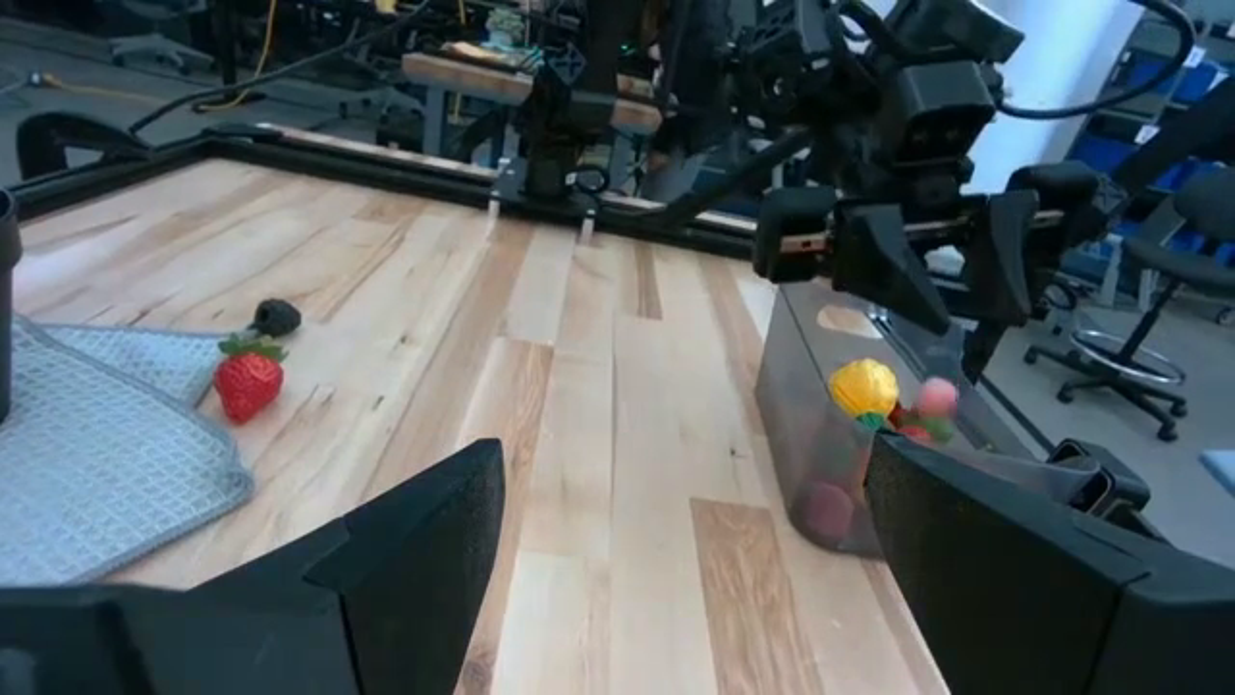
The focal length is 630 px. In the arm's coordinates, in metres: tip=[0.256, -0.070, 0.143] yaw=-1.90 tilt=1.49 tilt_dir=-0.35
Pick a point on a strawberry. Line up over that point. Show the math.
Strawberry: at (246, 375)
Spot straight below the gripper: below the image
Error right in the image ≈ -0.186 m
Error up in the image ≈ 0.205 m
Image right, in the arm's axes = (cos(yaw), sin(yaw)) = (cos(-1.90), sin(-1.90)) = (-0.323, -0.946)
Image up, in the arm's axes = (-sin(yaw), cos(yaw)) = (0.946, -0.323)
Move = error right × image right + error up × image up = -0.186 × (-0.323, -0.946) + 0.205 × (0.946, -0.323) = (0.254, 0.110) m
New position = tip + move = (0.256, -0.070) + (0.254, 0.110) = (0.510, 0.040) m
Distance to move = √(0.254² + 0.110²) = 0.277 m
Lined up already (within 0.02 m)? 0.277 ≥ 0.02, so no
